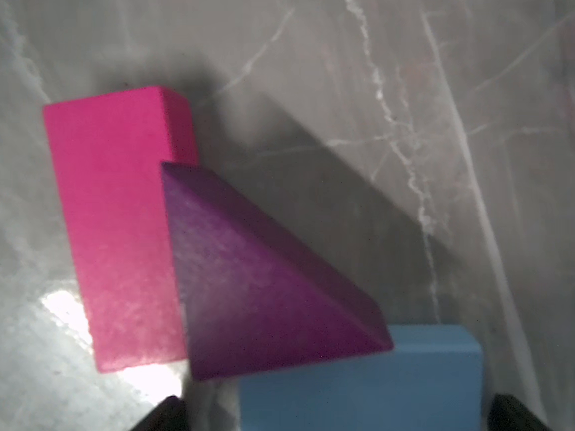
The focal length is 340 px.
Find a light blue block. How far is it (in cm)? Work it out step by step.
Position in the image: (393, 406)
Edge pixels: (240, 396), (481, 392)
Apparent size = sqrt((481 - 240)^2 + (396 - 392)^2) = 241 px
Real size ≈ 5.7 cm
Depth = focal length * real size / apparent size = 340 * 5.7 / 241 = 8.0 cm
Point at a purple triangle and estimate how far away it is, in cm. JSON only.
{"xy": [273, 311], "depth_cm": 6.4}
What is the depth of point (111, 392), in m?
0.094
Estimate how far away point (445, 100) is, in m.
0.089
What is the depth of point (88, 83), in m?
0.086
